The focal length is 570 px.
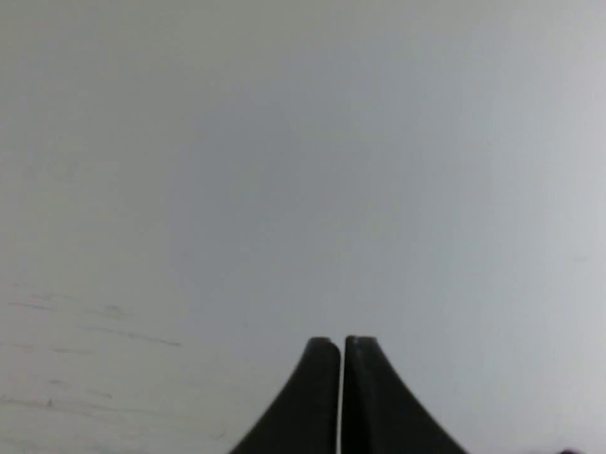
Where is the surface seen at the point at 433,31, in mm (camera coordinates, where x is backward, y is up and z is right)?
(-307, 106, 70)

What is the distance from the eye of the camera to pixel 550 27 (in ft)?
1.006

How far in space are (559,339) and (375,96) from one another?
161mm

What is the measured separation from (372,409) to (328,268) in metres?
0.211

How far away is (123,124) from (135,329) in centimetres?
10.6

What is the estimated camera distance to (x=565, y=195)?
29.8 centimetres

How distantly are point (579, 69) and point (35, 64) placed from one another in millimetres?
288

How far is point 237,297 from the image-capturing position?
0.965 ft

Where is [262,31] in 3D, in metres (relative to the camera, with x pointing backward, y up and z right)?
(-0.308, 0.105, -0.022)

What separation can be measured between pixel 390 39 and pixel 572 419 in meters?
0.222

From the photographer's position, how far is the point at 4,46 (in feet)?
1.006

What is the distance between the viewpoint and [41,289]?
0.970ft

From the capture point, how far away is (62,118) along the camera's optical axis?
0.992ft

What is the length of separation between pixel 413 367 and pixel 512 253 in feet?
0.261

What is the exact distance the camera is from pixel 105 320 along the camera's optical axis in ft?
0.966

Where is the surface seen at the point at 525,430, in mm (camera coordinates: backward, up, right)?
(-289, -106, 115)

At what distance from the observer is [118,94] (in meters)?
0.304

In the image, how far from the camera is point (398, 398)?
8.8 centimetres
